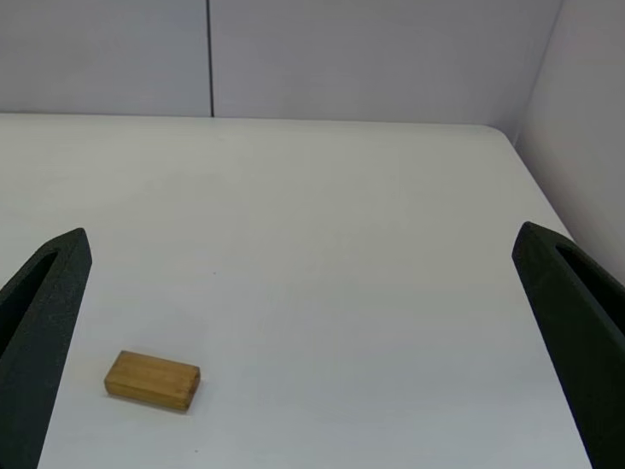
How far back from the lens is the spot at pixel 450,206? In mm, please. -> 531 millimetres
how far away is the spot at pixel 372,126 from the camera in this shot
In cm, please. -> 65.8 centimetres
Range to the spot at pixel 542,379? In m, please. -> 0.372 metres
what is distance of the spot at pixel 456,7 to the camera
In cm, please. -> 59.2 centimetres
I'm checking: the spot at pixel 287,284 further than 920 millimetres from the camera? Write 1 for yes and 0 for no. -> 0
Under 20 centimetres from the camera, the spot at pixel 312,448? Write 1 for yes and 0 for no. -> 0
